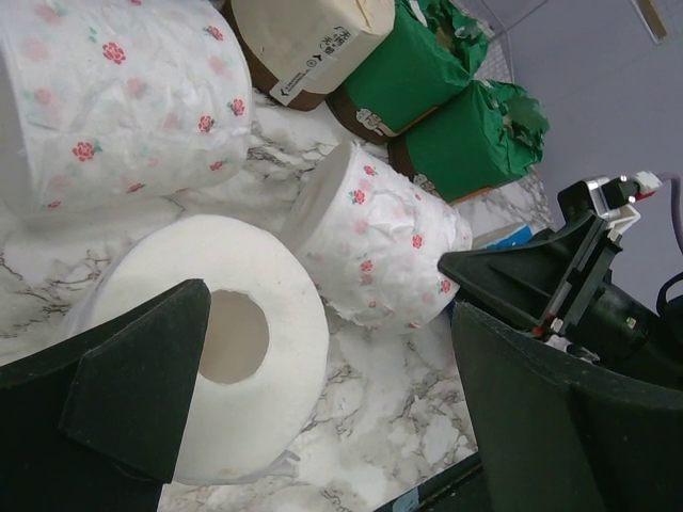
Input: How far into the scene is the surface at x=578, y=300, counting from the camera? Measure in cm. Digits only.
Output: 28.8
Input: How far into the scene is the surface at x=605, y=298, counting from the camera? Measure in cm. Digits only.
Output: 30.5
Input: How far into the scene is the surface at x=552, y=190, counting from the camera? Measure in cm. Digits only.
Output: 80.4
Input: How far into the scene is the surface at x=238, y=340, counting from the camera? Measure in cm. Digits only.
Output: 18.0
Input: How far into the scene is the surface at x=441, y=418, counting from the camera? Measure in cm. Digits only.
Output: 42.3
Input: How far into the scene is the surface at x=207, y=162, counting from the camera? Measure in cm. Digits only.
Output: 24.1
